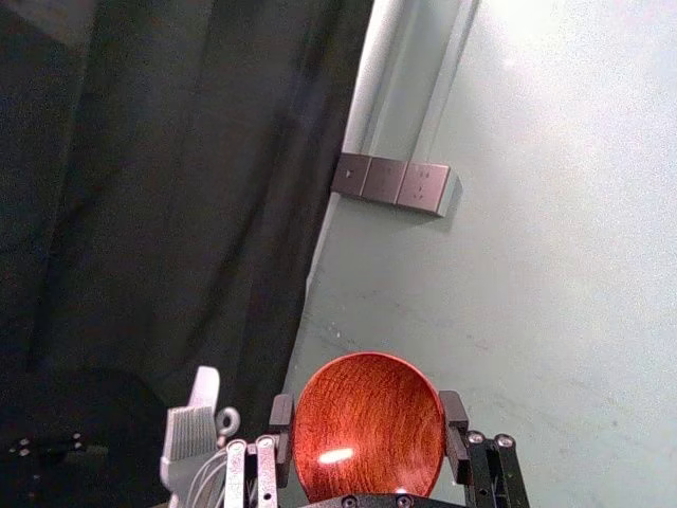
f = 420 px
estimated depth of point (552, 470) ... 60.9 centimetres
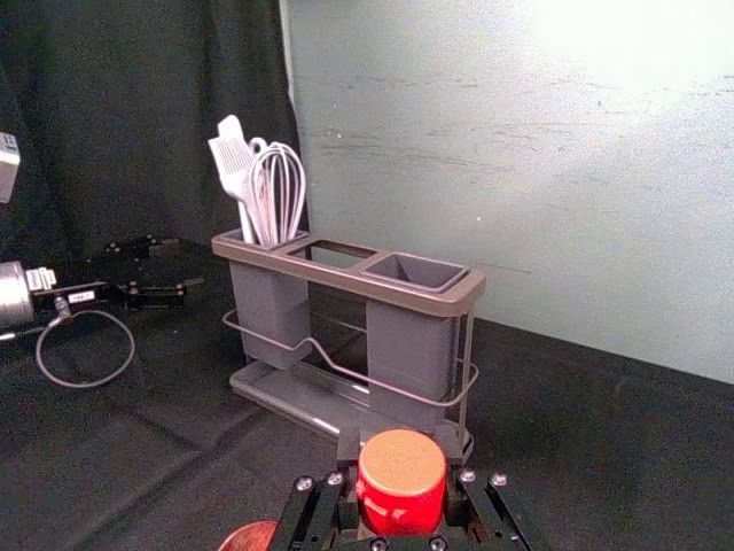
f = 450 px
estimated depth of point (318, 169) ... 101.7 centimetres
